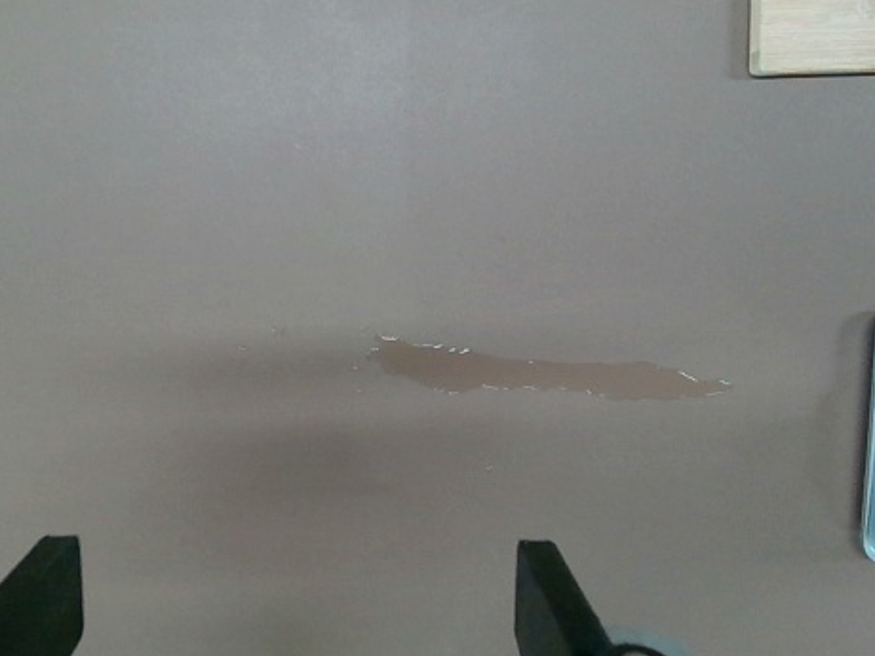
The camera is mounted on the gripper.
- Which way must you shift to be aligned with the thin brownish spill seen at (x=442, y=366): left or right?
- Right
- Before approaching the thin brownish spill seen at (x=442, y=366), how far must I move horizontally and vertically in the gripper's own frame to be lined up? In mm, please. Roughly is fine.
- Right 83 millimeters, then down 42 millimeters
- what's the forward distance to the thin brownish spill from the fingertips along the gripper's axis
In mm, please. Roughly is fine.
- 410 millimeters
